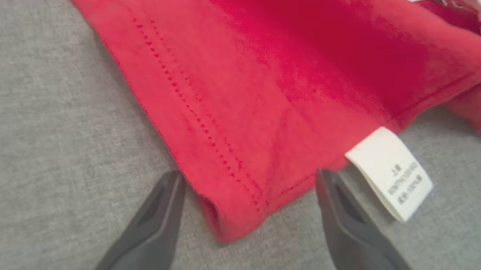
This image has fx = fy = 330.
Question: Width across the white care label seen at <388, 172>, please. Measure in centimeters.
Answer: 3.0 cm

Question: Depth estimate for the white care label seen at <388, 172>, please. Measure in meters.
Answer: 0.119 m

